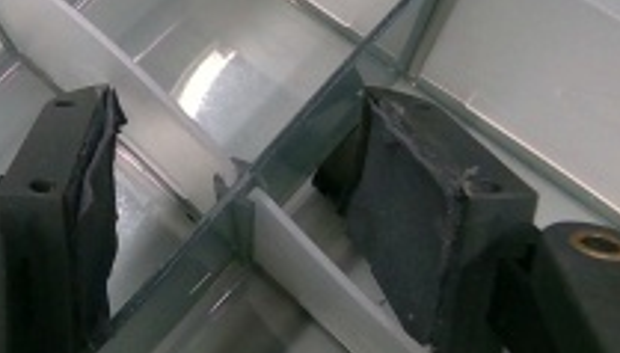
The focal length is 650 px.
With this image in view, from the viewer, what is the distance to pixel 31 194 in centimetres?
6.9

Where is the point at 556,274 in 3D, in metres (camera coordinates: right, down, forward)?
(0.023, 0.009, 0.069)

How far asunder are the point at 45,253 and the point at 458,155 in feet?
0.166

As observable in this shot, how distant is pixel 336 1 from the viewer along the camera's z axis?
12.9 cm

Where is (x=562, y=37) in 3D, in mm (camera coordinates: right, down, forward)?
(35, -20, 99)

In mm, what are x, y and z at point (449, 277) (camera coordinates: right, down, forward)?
(16, 12, 79)

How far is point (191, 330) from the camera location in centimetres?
11.4

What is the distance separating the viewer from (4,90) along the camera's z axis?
0.412 ft

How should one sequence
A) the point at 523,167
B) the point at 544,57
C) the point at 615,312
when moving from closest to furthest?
1. the point at 615,312
2. the point at 544,57
3. the point at 523,167

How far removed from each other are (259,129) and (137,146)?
24 mm

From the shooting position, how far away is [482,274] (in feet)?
0.260

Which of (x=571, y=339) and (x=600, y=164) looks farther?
(x=600, y=164)

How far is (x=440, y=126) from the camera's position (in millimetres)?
90

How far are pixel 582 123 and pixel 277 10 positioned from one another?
62 millimetres

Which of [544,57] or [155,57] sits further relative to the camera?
[155,57]

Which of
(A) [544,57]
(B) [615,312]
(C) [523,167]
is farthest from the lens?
(C) [523,167]

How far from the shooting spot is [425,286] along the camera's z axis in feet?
0.274

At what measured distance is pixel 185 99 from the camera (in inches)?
5.03

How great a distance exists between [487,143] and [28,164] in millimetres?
87

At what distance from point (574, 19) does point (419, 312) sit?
0.149ft

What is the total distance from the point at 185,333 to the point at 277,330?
16 mm

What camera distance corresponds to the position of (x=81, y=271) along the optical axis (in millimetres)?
73
